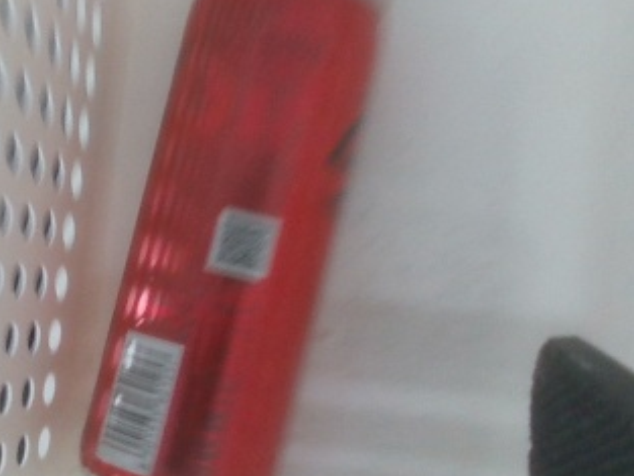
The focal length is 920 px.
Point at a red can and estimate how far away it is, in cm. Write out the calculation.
Location: (223, 274)
Edge pixels: (139, 222), (323, 269)
Size in pixels = √((323 − 139)² + (269 − 222)²) = 190 px
Real size ≈ 4.9 cm
Depth = focal length × real size ÷ size in pixels = 920 × 4.9 ÷ 190 = 23.7 cm
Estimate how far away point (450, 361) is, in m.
0.26
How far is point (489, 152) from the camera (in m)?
0.27
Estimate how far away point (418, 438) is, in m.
0.26
